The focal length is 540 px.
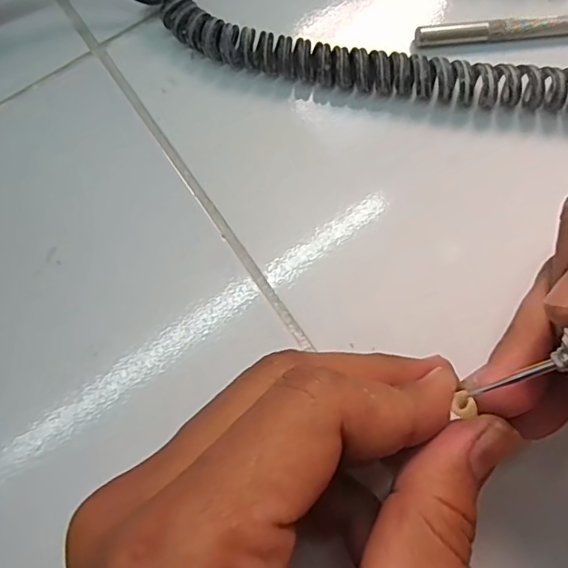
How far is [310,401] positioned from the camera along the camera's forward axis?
12.7cm

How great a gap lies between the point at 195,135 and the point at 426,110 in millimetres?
93

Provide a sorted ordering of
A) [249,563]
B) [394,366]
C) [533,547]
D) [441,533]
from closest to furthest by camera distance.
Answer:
1. [249,563]
2. [441,533]
3. [394,366]
4. [533,547]

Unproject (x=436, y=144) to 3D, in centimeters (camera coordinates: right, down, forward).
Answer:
(6.1, -5.6, 20.9)

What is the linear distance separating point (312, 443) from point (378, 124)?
0.440 ft

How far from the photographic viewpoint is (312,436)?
0.12 meters

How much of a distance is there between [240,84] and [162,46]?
38mm

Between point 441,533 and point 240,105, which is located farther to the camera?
point 240,105

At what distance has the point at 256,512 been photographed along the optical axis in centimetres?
11.4

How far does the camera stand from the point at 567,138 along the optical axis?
0.21m

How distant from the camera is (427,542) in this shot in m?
0.14

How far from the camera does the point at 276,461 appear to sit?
0.12 metres

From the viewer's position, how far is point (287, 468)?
120 millimetres

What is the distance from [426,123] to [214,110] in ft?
0.28

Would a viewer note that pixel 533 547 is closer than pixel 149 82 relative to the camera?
Yes

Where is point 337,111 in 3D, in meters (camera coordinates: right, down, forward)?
(0.022, -0.070, 0.209)

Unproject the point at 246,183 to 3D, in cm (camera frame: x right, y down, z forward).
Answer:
(-1.5, -4.0, 20.7)

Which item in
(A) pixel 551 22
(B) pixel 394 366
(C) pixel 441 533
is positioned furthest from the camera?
(A) pixel 551 22

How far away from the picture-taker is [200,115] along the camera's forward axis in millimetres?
209

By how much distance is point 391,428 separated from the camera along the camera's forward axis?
13.6 centimetres
